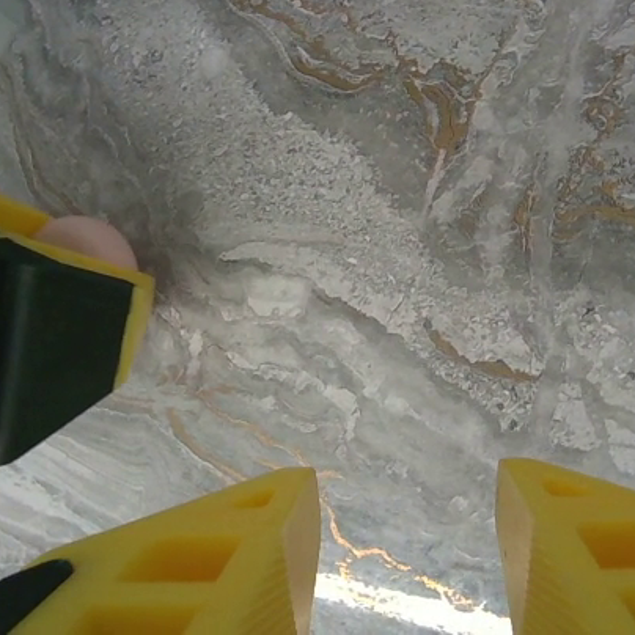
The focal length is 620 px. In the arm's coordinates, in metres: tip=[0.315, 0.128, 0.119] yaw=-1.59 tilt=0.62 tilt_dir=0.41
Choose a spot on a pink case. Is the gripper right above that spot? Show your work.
Pink case: pixel (91, 239)
Going straight down, the gripper lands at: (502, 406)
Gap right in the image ≈ -0.135 m
Gap up in the image ≈ 0.058 m
Image right, in the arm's axes = (cos(yaw), sin(yaw)) = (cos(-1.59), sin(-1.59)) = (-0.019, -1.000)
Image up, in the arm's axes = (-sin(yaw), cos(yaw)) = (1.000, -0.019)
Move = gap right × image right + gap up × image up = -0.135 × (-0.019, -1.000) + 0.058 × (1.000, -0.019) = (0.061, 0.134) m
New position = tip + move = (0.315, 0.128) + (0.061, 0.134) = (0.376, 0.262) m
Length of the move = √(0.061² + 0.134²) = 0.147 m
Lined up (within 0.02 m)? 0.147 ≥ 0.02, so no
